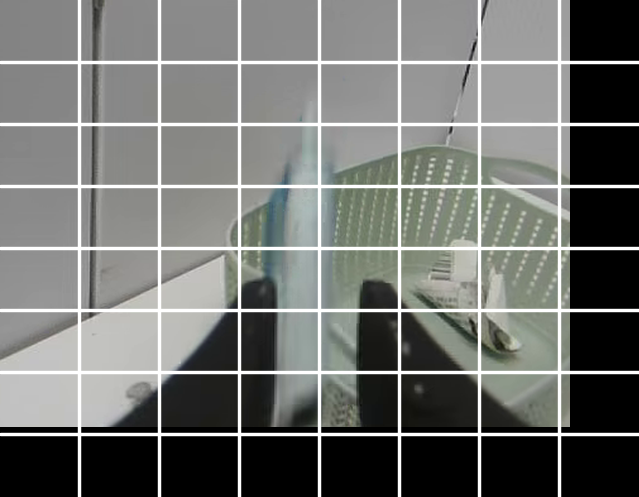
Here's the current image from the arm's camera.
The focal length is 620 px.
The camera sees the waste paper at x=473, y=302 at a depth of 39 cm.
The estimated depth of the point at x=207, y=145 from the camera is 38 cm.
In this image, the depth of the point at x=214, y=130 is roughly 38 cm.
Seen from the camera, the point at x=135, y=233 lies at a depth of 36 cm.
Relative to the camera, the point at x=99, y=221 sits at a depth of 34 cm.
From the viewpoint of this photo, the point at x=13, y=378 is 32 cm away.
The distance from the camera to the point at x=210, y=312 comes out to 38 cm.
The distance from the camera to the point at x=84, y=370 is 33 cm.
